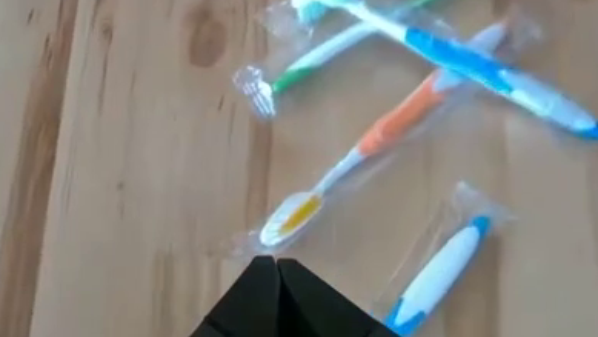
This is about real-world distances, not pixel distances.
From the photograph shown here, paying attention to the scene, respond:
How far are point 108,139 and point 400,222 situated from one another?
141 millimetres

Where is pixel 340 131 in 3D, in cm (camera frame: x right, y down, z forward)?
(1.9, -1.8, 24.8)

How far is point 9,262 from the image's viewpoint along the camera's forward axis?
193 millimetres

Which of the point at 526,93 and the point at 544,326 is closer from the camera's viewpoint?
the point at 544,326

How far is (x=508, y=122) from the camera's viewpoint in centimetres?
27.2

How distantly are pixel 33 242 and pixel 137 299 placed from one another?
51 millimetres

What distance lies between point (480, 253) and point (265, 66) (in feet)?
0.447

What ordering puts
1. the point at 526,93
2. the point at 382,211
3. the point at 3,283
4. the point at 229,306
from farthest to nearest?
the point at 526,93
the point at 382,211
the point at 3,283
the point at 229,306

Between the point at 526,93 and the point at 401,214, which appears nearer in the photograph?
the point at 401,214

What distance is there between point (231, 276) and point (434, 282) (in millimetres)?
91

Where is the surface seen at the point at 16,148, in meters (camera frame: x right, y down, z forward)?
(-0.126, -0.009, 0.209)

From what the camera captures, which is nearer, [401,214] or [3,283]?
[3,283]

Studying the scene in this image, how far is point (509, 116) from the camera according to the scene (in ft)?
0.898

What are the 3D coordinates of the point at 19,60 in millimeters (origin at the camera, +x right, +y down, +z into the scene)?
(-131, -51, 221)

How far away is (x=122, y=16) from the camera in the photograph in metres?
0.240

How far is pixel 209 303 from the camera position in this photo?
0.685ft

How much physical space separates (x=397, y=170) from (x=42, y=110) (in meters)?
0.170

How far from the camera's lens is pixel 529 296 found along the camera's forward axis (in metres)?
0.245

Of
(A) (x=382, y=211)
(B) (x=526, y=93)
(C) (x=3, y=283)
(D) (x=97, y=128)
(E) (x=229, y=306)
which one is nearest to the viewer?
(E) (x=229, y=306)

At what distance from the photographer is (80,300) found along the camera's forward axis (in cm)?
19.6

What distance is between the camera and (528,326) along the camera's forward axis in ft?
0.789

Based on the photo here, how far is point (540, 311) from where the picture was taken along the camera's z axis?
0.244 meters

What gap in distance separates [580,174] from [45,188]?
26.1 cm
